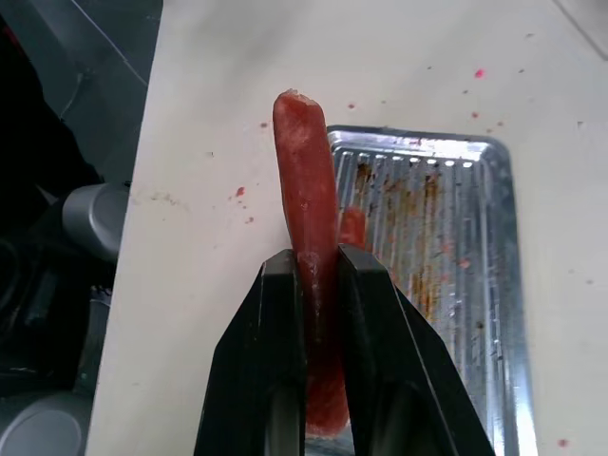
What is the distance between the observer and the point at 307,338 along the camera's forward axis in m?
0.08

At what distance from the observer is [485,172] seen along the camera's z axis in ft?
0.84

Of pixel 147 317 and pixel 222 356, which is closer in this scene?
pixel 222 356

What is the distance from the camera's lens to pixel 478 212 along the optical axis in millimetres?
241

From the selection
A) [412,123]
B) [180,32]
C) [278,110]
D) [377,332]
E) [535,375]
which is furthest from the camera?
[180,32]

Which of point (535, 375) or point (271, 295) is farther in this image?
point (535, 375)

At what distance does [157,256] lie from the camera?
25.4cm

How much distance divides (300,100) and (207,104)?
0.832 feet

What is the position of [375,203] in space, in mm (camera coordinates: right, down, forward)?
(52, -15, 255)

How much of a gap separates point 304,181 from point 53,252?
0.39 metres

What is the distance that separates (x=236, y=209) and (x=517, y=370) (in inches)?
7.63

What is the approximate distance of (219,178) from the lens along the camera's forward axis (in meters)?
0.28

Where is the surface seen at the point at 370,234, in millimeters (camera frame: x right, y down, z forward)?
(46, 5, 243)

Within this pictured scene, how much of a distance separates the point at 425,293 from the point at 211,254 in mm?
138

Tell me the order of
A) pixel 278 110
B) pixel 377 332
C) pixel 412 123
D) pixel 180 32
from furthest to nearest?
pixel 180 32 → pixel 412 123 → pixel 278 110 → pixel 377 332

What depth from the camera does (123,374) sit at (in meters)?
0.21

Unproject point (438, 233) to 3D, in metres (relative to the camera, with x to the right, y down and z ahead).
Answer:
(0.088, 0.004, 0.238)

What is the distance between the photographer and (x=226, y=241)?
0.26 meters

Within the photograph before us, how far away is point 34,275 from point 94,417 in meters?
0.20

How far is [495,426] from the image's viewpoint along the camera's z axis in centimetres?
18.1

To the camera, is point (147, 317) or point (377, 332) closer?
point (377, 332)

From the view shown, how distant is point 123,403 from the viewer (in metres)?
0.21

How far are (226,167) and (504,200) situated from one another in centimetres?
19.5
